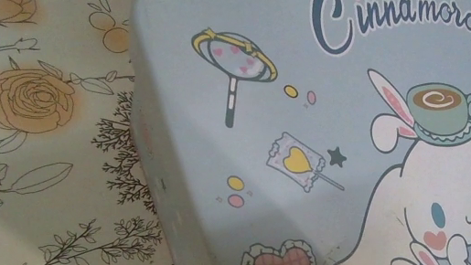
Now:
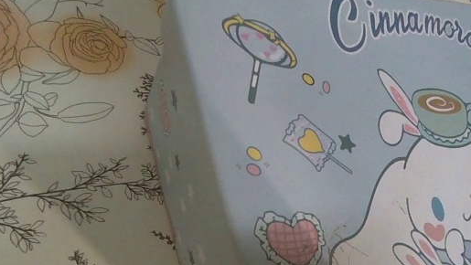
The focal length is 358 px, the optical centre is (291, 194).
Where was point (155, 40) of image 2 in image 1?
[106, 77]
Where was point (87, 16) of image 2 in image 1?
[23, 66]
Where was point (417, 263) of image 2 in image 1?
moved
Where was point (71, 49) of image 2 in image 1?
[12, 109]
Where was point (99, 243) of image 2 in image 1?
out of view
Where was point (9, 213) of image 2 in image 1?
out of view
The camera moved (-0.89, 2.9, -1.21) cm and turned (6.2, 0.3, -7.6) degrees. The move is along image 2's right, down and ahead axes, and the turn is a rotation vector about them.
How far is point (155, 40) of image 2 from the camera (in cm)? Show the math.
In image 1: (106, 77)
Lens distortion: small
With the camera's turn undone = (106, 77) rotated by (-6.2, -0.3, 7.6) degrees = (124, 96)
Disparity in y = 96 − 40 = 56 px
Pixels from centre = 96 − 194 = -98 px
Depth = (focal length × move down − pixels from centre × move ahead) ÷ disparity = (358 × 2.9 − (-98) × (-1.21)) ÷ 56 = (1038.2 − 118.58) ÷ 56 = 919.62 ÷ 56 = 16.4 cm
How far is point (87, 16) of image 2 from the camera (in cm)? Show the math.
In image 1: (23, 66)
Lens distortion: small
With the camera's turn undone = (23, 66) rotated by (-6.2, -0.3, 7.6) degrees = (46, 75)
Disparity in y = 75 − 16 = 59 px
Pixels from centre = 75 − 194 = -119 px
Depth = (focal length × move down − pixels from centre × move ahead) ÷ disparity = (358 × 2.9 − (-119) × (-1.21)) ÷ 59 = (1038.2 − 143.99) ÷ 59 = 894.21 ÷ 59 = 15.2 cm
